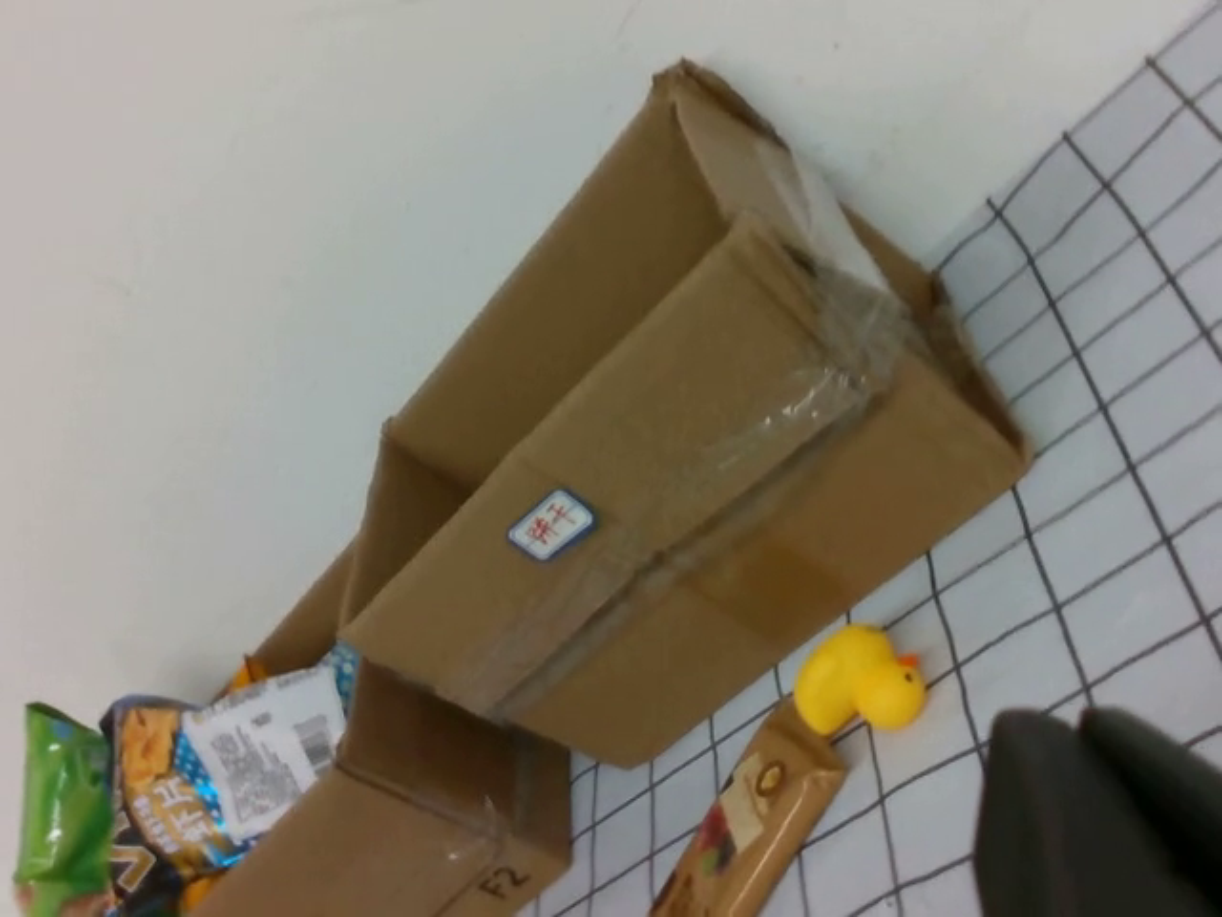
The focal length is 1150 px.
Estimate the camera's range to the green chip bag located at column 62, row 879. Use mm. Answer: Maybe 700 mm.
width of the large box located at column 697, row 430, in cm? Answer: 34.0 cm or so.
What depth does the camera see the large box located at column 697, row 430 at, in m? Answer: Looks like 0.480 m.
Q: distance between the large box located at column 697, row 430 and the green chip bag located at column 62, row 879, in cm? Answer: Estimated: 49.8 cm.
